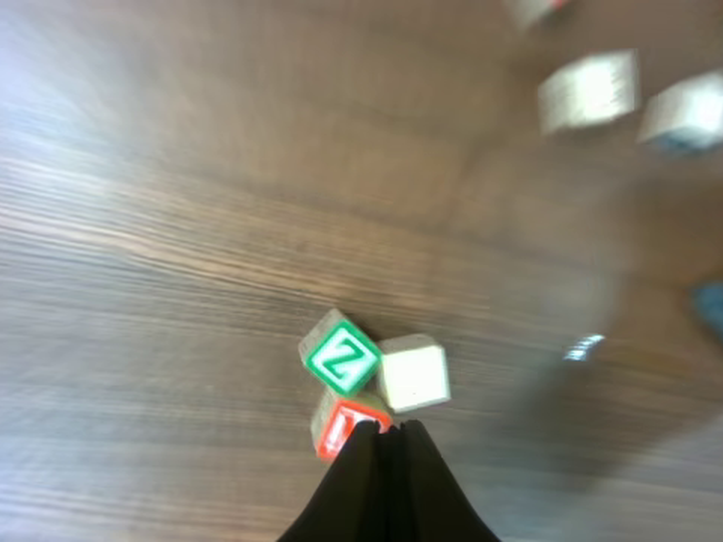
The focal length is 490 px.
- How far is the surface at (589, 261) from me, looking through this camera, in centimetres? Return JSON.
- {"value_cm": 29.3}
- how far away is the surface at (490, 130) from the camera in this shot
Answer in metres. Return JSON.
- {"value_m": 0.273}
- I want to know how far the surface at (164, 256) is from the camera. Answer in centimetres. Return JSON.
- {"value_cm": 25.0}
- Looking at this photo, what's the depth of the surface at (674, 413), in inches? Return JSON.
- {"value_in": 12.4}
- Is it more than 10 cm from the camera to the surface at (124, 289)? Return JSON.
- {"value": true}
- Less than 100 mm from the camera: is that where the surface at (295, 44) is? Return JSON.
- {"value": false}
